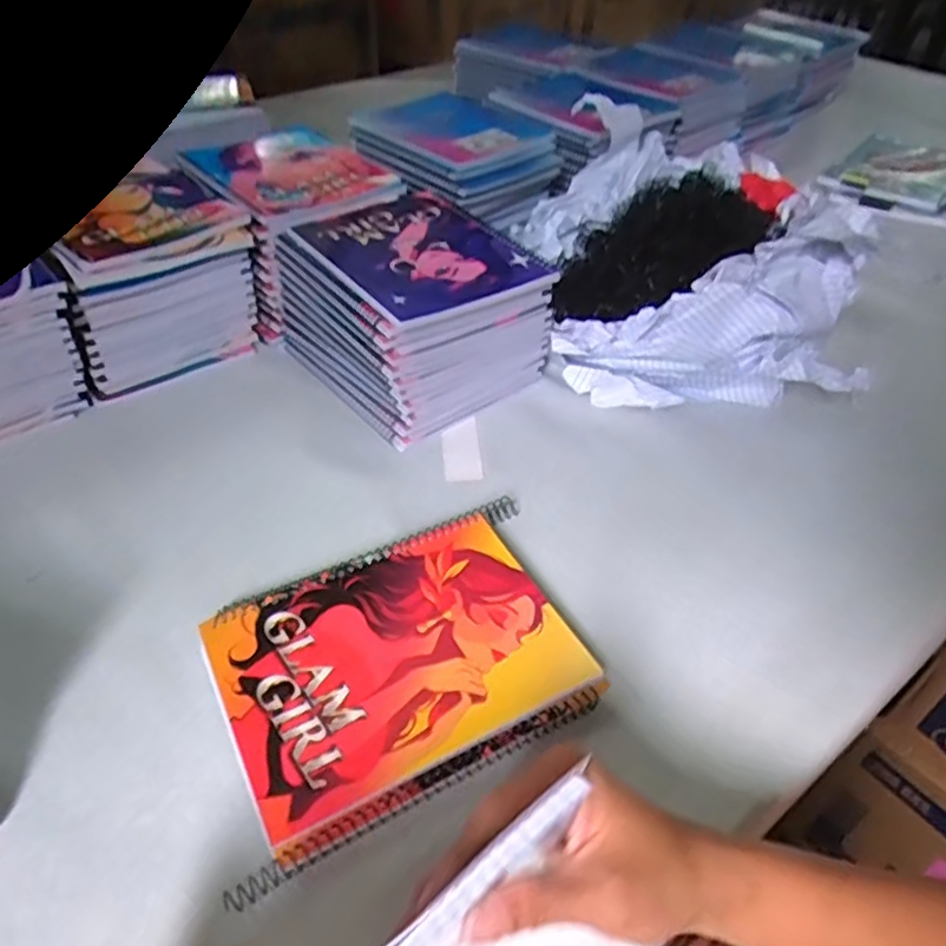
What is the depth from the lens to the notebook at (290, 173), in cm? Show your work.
Edge pixels: (178, 156), (404, 191)
Real size parallel to the image plane ≈ 22.8 cm
Size in pixels = √((404 - 178)² + (191 - 156)²) = 229 px
Focal length ≈ 720 px
Distance = focal length · real size / size in pixels = 720 · 22.8 / 229 = 71.7 cm
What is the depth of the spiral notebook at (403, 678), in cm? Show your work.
Edge pixels: (221, 897), (594, 706)
Real size parallel to the image plane ≈ 25.1 cm
Size in pixels = √((594 - 221)² + (897 - 706)²) = 419 px
Distance = focal length · real size / size in pixels = 720 · 25.1 / 419 = 43.1 cm
